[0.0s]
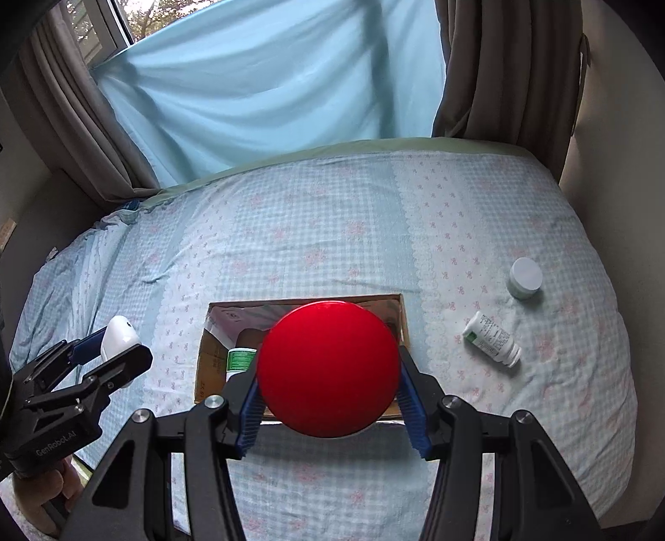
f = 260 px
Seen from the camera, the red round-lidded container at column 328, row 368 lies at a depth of 8cm.
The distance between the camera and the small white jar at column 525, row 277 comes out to 37cm.
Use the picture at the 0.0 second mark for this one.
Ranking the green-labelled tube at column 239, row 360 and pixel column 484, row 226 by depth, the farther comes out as pixel column 484, row 226.
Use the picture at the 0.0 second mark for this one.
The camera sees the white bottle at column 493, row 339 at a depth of 33cm.
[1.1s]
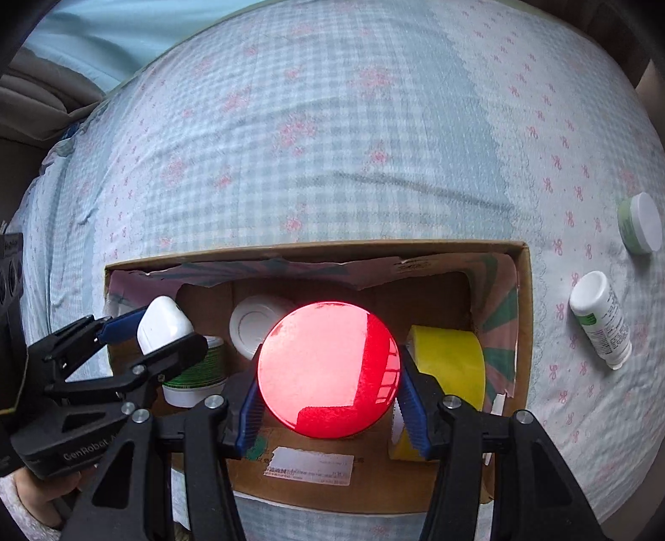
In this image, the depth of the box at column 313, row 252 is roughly 13cm.
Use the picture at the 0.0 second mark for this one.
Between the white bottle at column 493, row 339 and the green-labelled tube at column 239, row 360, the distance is 40cm.
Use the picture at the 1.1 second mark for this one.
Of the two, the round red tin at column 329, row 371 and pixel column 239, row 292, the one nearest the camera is the round red tin at column 329, row 371.
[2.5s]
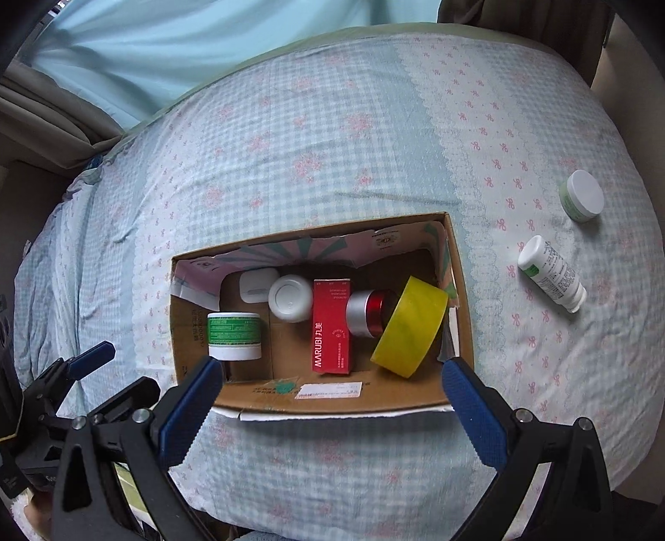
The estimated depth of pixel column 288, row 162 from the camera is 37cm.
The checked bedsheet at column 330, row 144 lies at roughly 36cm from the camera.
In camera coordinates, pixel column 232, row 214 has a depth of 38cm.
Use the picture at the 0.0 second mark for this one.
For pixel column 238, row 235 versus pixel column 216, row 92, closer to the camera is pixel column 238, row 235.
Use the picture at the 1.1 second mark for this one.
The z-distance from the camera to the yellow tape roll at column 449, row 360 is 13cm.
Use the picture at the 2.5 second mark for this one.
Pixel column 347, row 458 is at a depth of 27cm.
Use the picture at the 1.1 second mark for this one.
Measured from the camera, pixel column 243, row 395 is 7cm away.
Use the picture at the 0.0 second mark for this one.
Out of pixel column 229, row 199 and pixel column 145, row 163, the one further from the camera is pixel column 145, row 163.
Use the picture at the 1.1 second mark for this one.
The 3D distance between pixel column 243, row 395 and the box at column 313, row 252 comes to 8cm.
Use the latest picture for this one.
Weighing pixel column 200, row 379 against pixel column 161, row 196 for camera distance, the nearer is pixel column 200, row 379.
